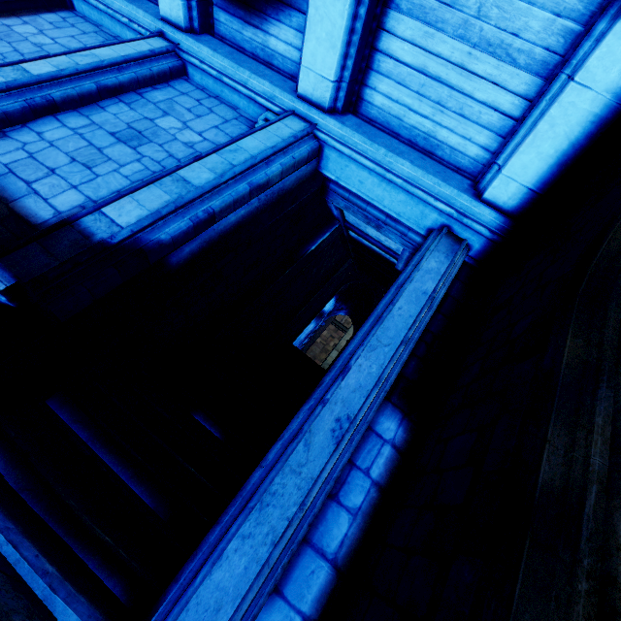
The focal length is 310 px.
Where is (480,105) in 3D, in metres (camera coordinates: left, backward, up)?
(-2.28, -4.16, 2.75)

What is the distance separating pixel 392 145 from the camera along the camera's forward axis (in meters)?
4.80

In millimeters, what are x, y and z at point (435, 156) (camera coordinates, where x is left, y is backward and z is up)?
(-1964, -4891, 2422)

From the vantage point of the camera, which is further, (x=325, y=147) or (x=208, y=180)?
(x=325, y=147)

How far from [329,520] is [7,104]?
6.35 m

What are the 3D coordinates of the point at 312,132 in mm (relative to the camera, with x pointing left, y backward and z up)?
(-39, -4965, 2847)

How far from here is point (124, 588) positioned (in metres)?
2.28

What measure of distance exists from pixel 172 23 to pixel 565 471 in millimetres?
8027

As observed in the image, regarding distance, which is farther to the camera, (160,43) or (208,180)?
(160,43)

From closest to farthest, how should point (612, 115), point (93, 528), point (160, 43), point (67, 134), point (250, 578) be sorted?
point (250, 578), point (93, 528), point (612, 115), point (67, 134), point (160, 43)

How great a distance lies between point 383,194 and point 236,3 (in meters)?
4.05

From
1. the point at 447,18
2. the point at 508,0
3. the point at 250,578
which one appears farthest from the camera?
the point at 447,18

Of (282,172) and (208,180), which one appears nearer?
(208,180)

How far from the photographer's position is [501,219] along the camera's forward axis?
4.36 metres

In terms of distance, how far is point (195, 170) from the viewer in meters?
3.89

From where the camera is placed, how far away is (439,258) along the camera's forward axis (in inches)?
171

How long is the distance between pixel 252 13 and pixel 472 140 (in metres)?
4.14

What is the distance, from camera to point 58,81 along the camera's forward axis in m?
4.45

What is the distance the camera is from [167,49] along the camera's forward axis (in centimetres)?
542

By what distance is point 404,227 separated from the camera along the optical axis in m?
5.50

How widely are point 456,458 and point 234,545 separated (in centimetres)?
181

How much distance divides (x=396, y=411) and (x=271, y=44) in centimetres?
614

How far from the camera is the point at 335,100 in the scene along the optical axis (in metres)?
4.84
